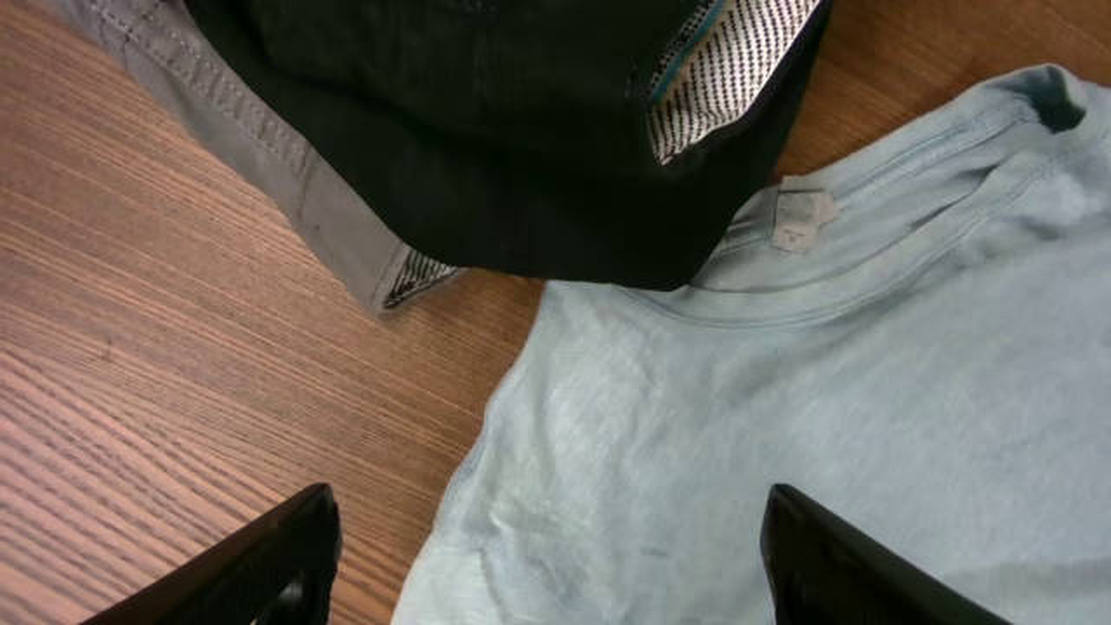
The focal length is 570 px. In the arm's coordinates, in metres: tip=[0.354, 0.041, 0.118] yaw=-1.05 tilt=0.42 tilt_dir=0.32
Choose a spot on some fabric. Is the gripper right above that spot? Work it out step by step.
Fabric: at (874, 372)
Spot straight below the gripper: (524, 384)
Error right in the image ≈ 0.150 m
Error up in the image ≈ 0.004 m
Image right, in the arm's axes = (cos(yaw), sin(yaw)) = (cos(-1.05), sin(-1.05)) = (0.498, -0.867)
Image up, in the arm's axes = (-sin(yaw), cos(yaw)) = (0.867, 0.498)
Move = error right · image right + error up · image up = 0.150 · (0.498, -0.867) + 0.004 · (0.867, 0.498) = (0.078, -0.128) m
New position = tip + move = (0.354, 0.041) + (0.078, -0.128) = (0.432, -0.087) m
Distance to move = √(0.078² + (-0.128)²) = 0.150 m
Lined up (within 0.02 m)? 0.150 ≥ 0.02, so no
